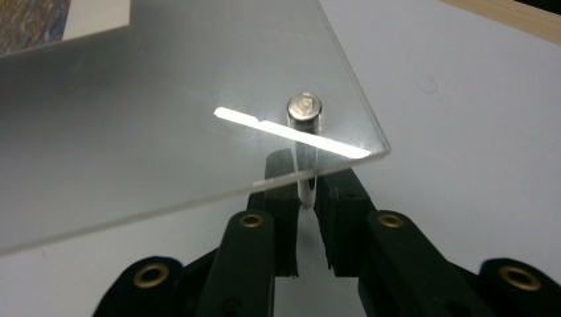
Is point (x=479, y=28) more remote from the camera than point (x=310, y=285)?
[A] Yes
[B] No
[A] Yes
Is point (x=431, y=99) more remote from the camera than point (x=474, y=219)?
[A] No
[B] Yes
[B] Yes
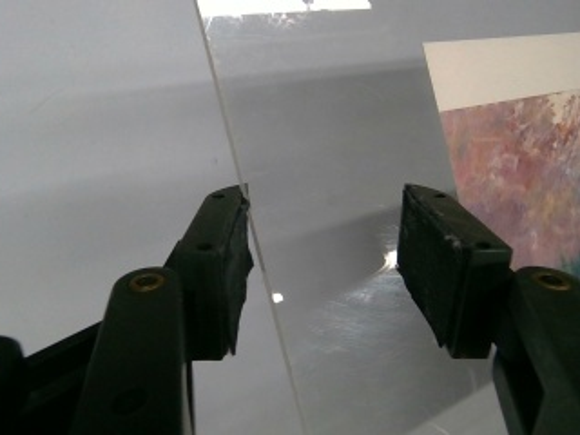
Is point (x=356, y=62) more remote from the camera than point (x=379, y=359)?
[A] Yes
[B] No
[A] Yes
Is point (x=314, y=151) more remote from the camera than point (x=26, y=298)?
[A] Yes
[B] No
[A] Yes
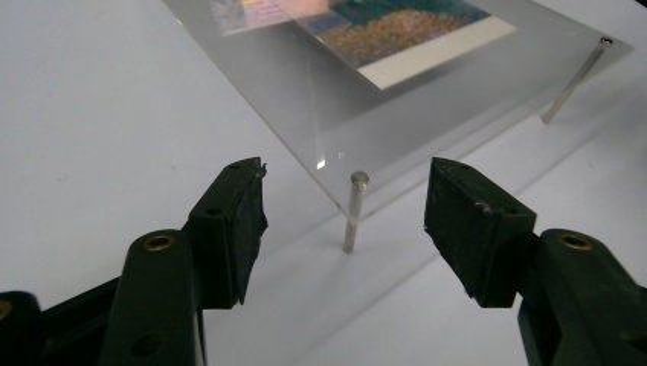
Is point (x=623, y=215) more remote from the camera than point (x=559, y=43)?
[A] Yes
[B] No
[B] No
Is point (x=272, y=336) more remote from the camera than point (x=212, y=90)?
[A] No
[B] Yes
[A] No
